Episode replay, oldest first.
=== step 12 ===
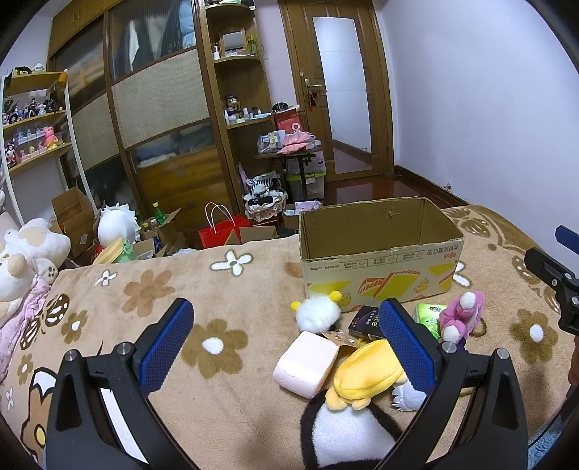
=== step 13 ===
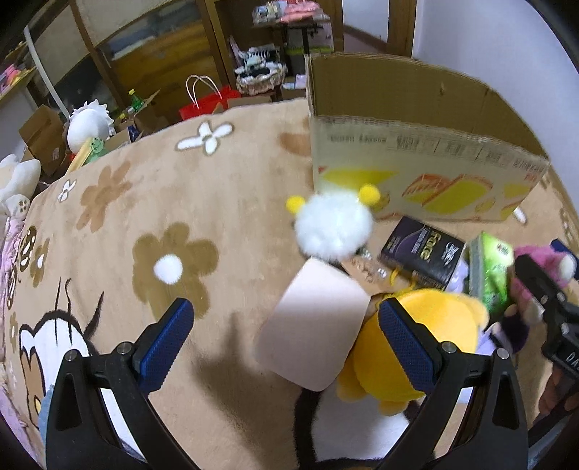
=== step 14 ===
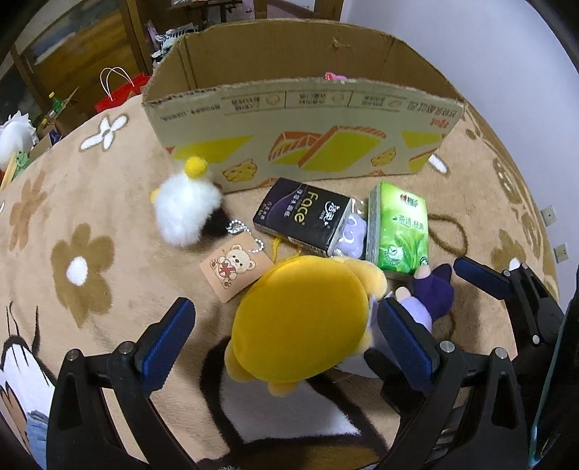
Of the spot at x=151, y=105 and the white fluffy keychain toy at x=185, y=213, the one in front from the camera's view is the spot at x=151, y=105.
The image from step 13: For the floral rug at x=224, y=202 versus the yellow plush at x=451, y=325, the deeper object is the floral rug.
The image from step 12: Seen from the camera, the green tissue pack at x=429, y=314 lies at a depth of 9.2 in.
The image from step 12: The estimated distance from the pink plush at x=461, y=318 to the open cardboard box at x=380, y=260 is 5.0 in.
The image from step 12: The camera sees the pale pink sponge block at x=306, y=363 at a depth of 7.9 in.
